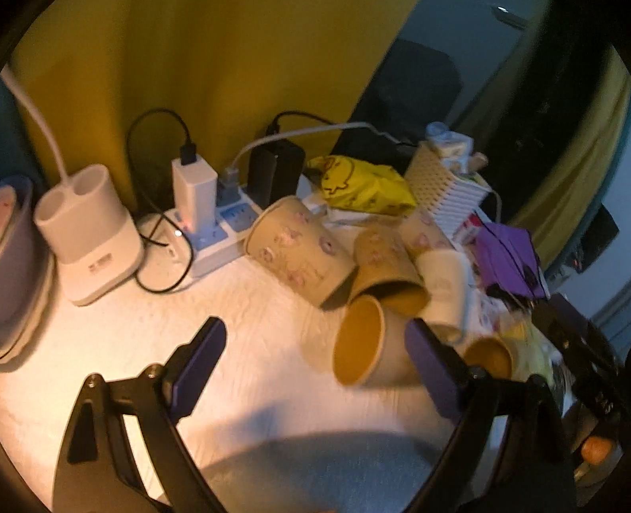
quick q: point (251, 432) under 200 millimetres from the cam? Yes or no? yes
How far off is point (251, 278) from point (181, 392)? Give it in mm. ~163 millimetres
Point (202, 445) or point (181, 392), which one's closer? point (181, 392)
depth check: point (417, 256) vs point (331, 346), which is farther point (417, 256)
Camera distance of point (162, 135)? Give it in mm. ~166 millimetres
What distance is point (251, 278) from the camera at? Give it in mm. ~226 millimetres
